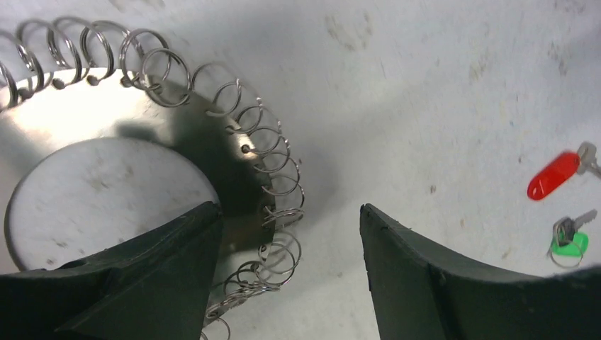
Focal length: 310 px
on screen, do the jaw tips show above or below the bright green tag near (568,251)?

above

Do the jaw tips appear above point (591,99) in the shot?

no

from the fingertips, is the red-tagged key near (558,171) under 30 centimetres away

yes

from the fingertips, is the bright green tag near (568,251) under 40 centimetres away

yes

